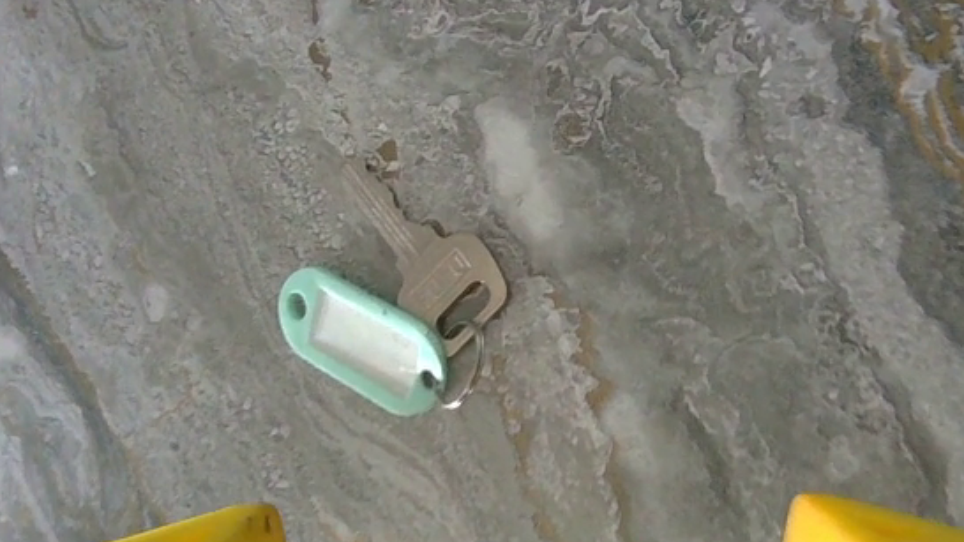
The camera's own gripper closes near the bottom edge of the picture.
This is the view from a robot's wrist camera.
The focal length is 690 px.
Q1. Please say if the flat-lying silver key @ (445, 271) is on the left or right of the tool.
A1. Left.

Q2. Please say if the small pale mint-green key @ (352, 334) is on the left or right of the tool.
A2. Left.

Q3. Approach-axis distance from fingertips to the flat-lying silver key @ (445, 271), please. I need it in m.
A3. 0.06 metres.

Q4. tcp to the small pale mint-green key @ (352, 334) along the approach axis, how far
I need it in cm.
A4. 6 centimetres.

